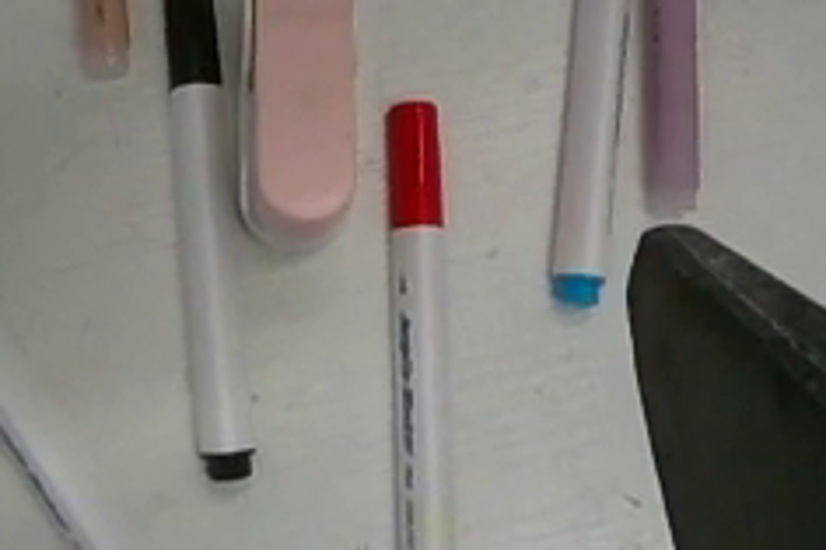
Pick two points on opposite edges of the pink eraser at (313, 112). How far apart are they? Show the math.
Real size ≈ 2.5 cm
Endpoints: (243, 112), (355, 112)
Apparent size = 355 − 243 = 112 px
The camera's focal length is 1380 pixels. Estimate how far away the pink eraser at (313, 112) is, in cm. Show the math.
Depth = focal length × real size / apparent size = 1380 × 2.5 / 112 = 30.8 cm
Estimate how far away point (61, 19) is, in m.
0.339
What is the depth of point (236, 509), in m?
0.321
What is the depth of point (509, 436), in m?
0.330
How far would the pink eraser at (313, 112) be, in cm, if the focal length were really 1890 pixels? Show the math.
Depth = focal length × real size / apparent size = 1890 × 2.5 / 112 = 42.2 cm
